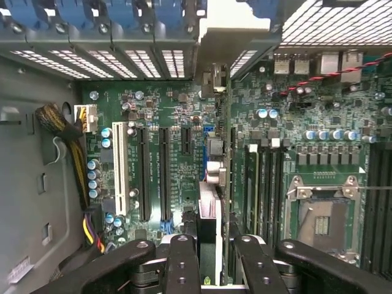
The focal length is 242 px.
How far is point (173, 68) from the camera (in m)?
0.175
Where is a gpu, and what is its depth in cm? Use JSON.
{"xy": [210, 211], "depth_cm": 12.3}
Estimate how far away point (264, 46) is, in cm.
12.4
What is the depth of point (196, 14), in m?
0.112
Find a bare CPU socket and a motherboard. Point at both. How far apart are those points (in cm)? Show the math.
Bare CPU socket: pixel (321, 217), depth ≈ 24.1 cm
Motherboard: pixel (183, 104), depth ≈ 22.6 cm
Difference across the image ≈ 17.7 cm
Depth difference = 24.1 - 22.6 = 1.5 cm
Straight-line distance = √(difference across the image² + depth difference²) = √(17.7² + 1.5²) = 17.8 cm
